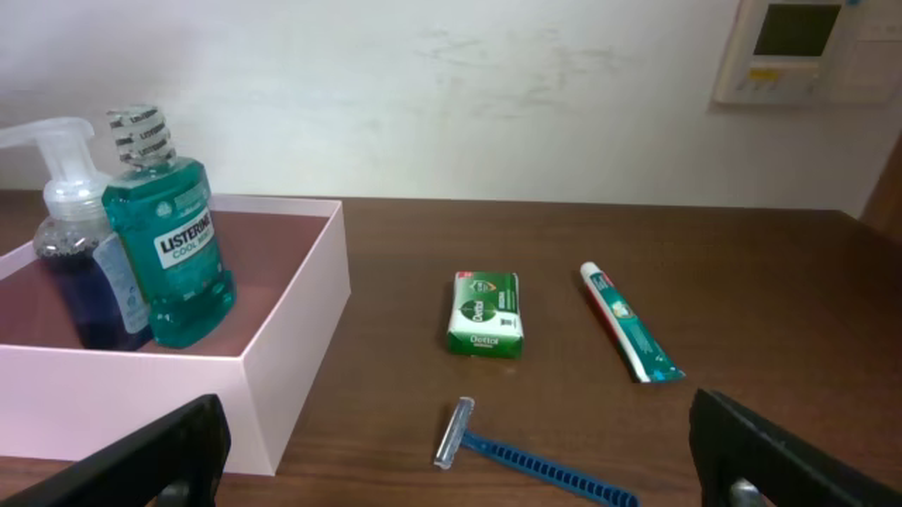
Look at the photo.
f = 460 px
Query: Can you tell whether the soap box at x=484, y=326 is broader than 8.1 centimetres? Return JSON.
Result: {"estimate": false}
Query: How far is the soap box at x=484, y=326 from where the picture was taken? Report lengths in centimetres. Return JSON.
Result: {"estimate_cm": 34.7}
